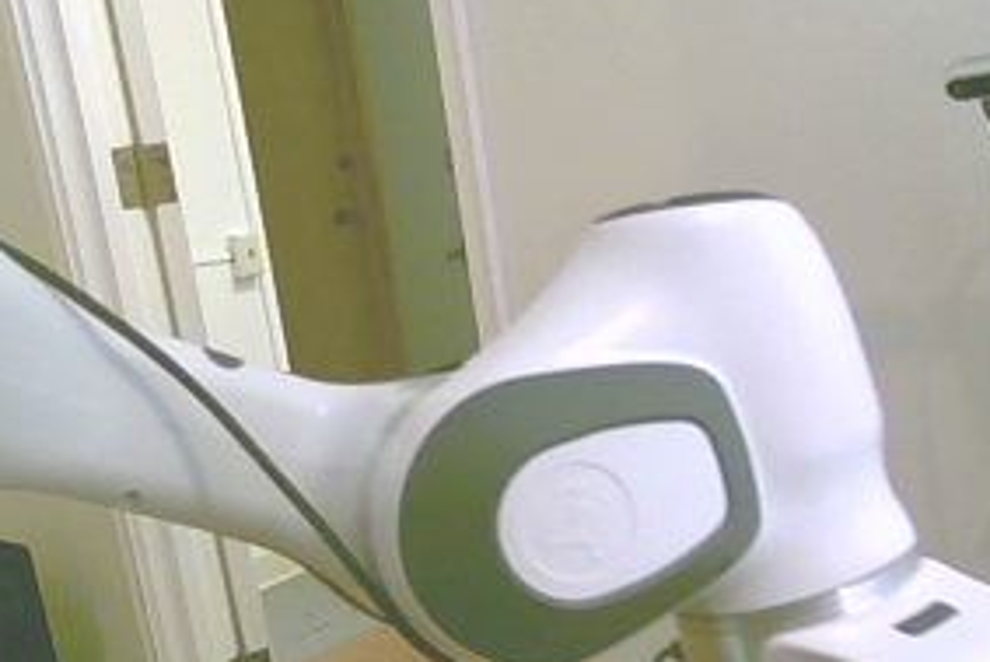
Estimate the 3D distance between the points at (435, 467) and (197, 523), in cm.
13.1
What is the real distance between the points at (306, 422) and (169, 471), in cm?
5.1
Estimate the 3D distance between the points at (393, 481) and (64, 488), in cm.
12.5
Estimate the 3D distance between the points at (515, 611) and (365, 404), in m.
0.134
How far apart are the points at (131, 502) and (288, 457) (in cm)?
5.5
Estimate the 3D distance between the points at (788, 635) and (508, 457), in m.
0.115
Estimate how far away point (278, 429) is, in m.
0.479
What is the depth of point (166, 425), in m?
0.458
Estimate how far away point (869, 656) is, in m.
0.414
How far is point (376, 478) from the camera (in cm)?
41.7
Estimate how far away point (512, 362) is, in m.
0.404
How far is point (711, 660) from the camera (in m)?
0.452
